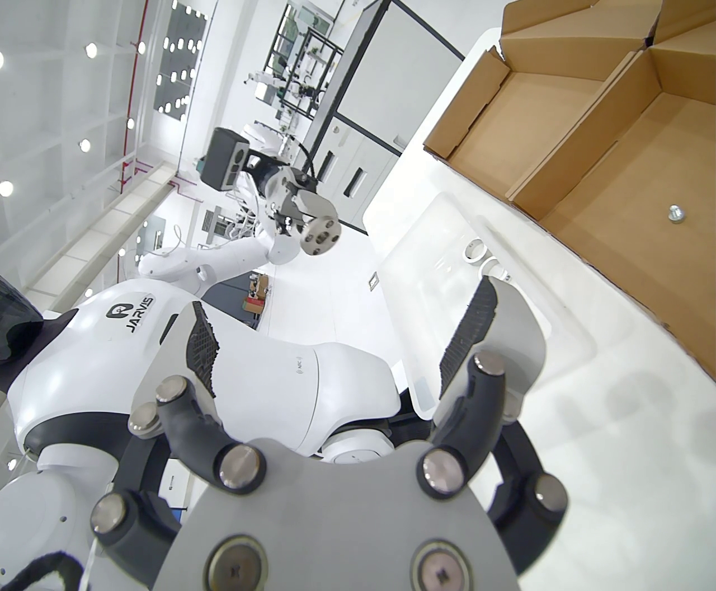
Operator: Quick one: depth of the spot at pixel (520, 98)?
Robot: Around 0.462m
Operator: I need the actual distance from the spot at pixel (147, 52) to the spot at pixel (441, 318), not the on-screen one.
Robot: Around 6.822m
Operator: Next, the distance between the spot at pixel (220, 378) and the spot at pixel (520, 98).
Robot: Around 0.729m
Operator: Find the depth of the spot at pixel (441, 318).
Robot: Around 0.484m
